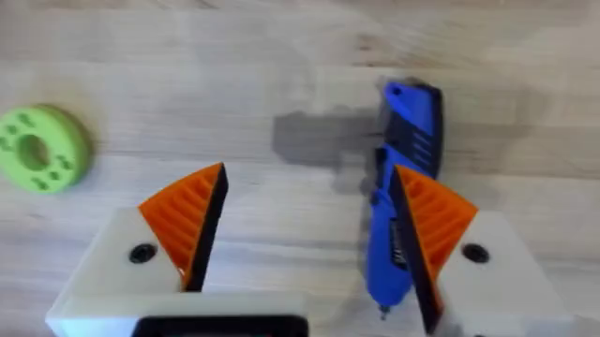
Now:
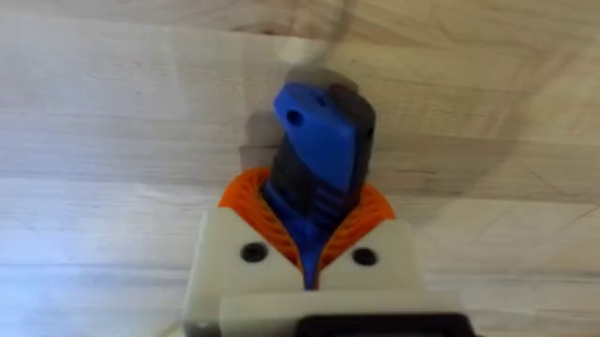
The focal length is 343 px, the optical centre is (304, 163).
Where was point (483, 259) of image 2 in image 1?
[536, 239]
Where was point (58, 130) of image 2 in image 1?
[252, 128]
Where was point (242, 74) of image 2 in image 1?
[355, 89]
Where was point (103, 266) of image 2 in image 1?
[247, 240]
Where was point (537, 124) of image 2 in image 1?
[538, 112]
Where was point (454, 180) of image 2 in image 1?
[492, 158]
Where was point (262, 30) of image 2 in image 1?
[367, 64]
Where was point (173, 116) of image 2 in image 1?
[315, 116]
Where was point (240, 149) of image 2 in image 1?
[350, 137]
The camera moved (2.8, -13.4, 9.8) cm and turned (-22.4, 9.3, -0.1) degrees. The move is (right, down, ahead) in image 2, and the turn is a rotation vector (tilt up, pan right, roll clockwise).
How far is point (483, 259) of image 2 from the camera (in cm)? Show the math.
Match in image 1: (536, 239)
Lens distortion: small
Without the rotation = (536, 239) rotated by (22.4, -9.3, 0.1) degrees = (461, 102)
Shift in y = 102 - 259 = -157 px
Pixels from centre = 102 - 163 = -61 px
Depth = (focal length * move down - pixels from centre * move ahead) / shift = (343 * (-13.4) - (-61) * 9.8) / (-157) = (-4596.2 - (-597.8)) / (-157) = -3998.4 / (-157) = 25.5 cm
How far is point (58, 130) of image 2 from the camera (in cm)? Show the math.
Match in image 1: (252, 128)
Lens distortion: small
Without the rotation = (252, 128) rotated by (22.4, -9.3, 0.1) degrees = (181, -27)
Shift in y = -27 - 130 = -157 px
Pixels from centre = -27 - 163 = -190 px
Depth = (focal length * move down - pixels from centre * move ahead) / shift = (343 * (-13.4) - (-190) * 9.8) / (-157) = (-4596.2 - (-1862)) / (-157) = -2734.2 / (-157) = 17.4 cm
